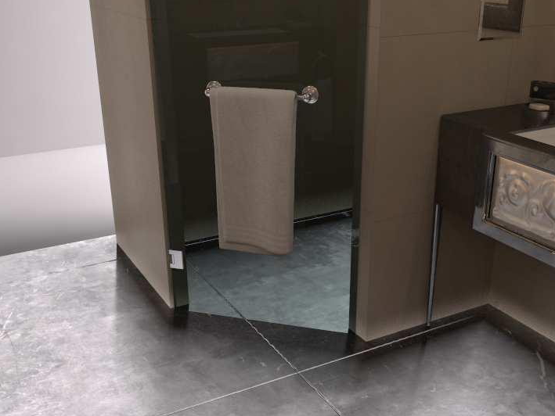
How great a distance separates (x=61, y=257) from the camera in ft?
11.2

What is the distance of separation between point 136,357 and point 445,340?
3.86 ft

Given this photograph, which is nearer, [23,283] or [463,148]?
[463,148]

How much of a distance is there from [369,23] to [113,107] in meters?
1.34

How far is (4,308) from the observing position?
9.65 ft

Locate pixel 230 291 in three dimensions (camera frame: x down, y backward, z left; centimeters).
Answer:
(66, -547, 37)

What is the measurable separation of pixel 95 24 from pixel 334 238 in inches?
109

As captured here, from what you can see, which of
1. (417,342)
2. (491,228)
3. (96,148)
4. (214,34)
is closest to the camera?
(491,228)

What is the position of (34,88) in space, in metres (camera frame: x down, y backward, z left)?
(-0.85, -5.06, 1.73)

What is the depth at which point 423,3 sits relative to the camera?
229 centimetres

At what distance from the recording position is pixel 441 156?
2.49 m

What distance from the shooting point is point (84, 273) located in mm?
3250

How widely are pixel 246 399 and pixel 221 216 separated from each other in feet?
2.28

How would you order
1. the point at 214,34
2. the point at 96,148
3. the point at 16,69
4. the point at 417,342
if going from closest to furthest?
the point at 417,342
the point at 16,69
the point at 96,148
the point at 214,34

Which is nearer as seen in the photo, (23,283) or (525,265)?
(525,265)

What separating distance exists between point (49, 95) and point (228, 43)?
144cm

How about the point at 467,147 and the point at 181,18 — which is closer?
the point at 467,147

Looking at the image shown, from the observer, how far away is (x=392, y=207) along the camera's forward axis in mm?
2499

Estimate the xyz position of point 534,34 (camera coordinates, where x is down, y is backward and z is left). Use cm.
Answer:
(-64, -256, -95)

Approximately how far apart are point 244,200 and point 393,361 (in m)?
0.81

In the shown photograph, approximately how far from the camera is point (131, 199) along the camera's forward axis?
3.17 m

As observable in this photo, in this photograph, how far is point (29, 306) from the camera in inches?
116

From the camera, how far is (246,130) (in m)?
2.45
